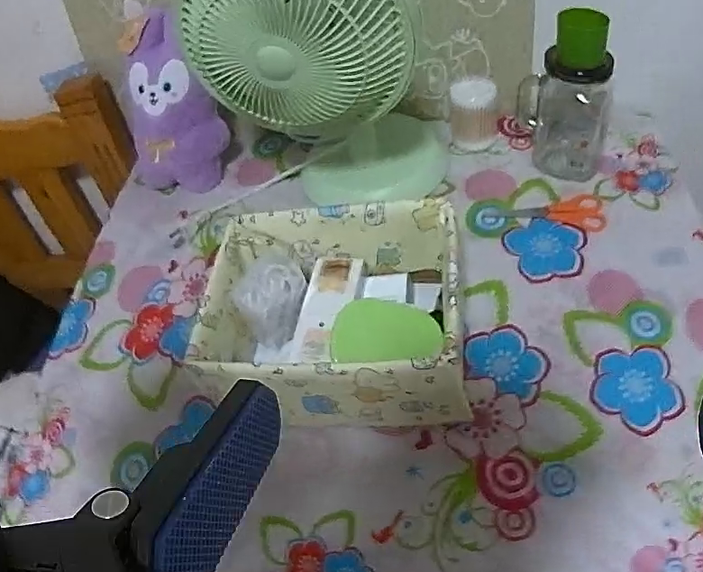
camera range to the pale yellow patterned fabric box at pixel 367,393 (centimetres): 38
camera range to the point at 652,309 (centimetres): 45
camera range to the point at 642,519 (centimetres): 34
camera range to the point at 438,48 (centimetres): 62
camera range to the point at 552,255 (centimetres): 51
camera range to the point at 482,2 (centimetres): 56
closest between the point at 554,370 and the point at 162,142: point at 554,370
